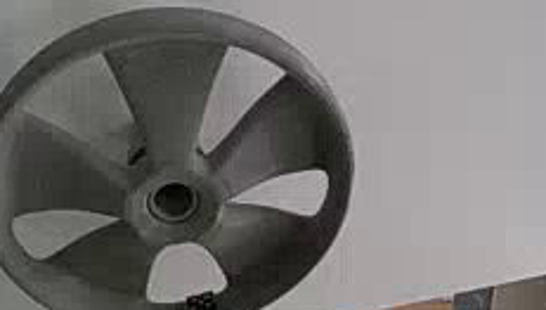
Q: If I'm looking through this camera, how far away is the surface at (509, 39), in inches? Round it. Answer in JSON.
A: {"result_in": 21}
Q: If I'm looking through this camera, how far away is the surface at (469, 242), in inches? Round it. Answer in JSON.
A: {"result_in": 26}
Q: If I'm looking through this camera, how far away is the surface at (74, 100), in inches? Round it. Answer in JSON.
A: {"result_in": 17}
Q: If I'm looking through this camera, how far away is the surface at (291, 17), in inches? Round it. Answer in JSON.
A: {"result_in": 18}
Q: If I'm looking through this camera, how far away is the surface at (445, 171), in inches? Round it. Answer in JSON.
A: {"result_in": 24}
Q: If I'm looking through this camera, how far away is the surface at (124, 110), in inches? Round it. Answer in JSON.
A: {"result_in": 18}
